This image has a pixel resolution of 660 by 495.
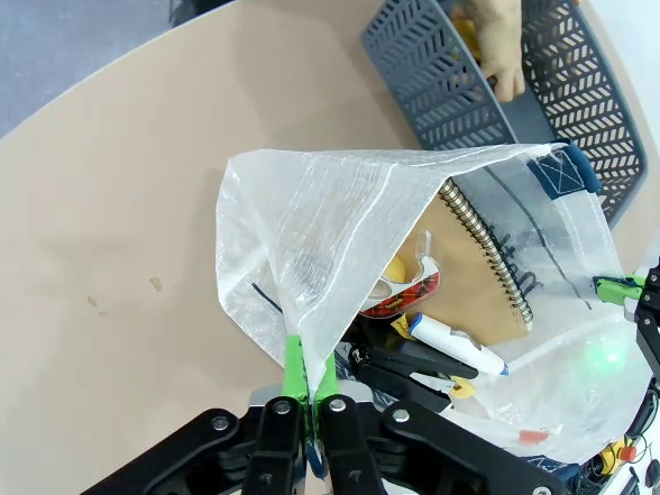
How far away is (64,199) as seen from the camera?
0.294 metres

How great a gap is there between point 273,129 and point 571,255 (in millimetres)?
270

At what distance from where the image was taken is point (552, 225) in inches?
9.56

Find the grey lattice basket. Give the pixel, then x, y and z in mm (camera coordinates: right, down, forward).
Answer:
(432, 83), at (90, -144, 331)

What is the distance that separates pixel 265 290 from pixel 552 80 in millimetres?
434

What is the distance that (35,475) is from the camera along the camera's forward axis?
27.2cm

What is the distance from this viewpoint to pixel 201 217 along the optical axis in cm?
33.6

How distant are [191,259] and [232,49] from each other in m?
0.197

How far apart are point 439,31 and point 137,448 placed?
17.29 inches

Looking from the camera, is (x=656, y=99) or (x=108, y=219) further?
(x=656, y=99)

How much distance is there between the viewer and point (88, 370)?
11.77 inches

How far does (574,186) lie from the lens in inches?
8.16

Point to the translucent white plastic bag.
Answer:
(304, 235)

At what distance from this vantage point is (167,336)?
12.78 inches

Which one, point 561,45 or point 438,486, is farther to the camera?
point 561,45

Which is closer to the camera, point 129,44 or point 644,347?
point 644,347

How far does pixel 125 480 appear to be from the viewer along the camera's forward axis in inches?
2.83

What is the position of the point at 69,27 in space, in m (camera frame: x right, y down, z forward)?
(-0.867, -0.738, 1.015)

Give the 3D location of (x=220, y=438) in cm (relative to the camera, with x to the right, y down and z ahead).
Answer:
(-2.7, 4.7, 9.0)
